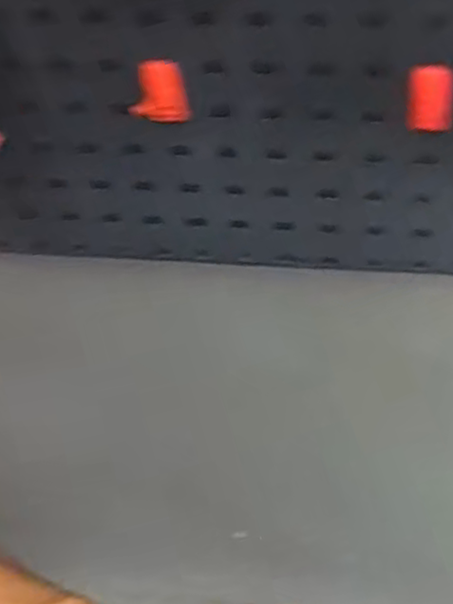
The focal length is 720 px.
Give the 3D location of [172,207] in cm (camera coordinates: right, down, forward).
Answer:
(-4.5, -8.1, 61.4)

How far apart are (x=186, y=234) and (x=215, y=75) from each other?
0.549 feet

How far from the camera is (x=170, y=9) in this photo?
1.516 feet

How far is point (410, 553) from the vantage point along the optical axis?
1.075 metres

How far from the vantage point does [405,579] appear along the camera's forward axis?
44.49 inches

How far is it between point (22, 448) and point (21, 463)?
0.071 feet

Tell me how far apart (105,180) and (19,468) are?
516 mm

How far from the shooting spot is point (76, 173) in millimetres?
601

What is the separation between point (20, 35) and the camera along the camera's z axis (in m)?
0.510

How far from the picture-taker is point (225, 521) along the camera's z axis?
108.4 cm

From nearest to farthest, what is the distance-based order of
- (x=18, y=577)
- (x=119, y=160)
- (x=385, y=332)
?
(x=18, y=577), (x=119, y=160), (x=385, y=332)

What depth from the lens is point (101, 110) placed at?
549 mm

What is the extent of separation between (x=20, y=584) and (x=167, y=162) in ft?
0.991

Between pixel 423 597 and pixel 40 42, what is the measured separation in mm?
1002

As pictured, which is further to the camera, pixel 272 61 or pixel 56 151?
pixel 56 151

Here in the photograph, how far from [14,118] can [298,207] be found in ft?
0.758

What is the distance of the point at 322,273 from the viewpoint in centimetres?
64.6

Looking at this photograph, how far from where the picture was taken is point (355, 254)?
0.613 meters

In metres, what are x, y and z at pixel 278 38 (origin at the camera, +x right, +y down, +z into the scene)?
(0.035, -0.179, 0.469)

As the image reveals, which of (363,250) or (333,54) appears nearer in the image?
(333,54)

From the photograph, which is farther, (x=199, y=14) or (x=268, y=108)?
(x=268, y=108)

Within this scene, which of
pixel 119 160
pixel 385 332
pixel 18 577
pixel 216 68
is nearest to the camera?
pixel 18 577

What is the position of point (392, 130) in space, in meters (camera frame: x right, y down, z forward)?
(0.121, -0.125, 0.503)
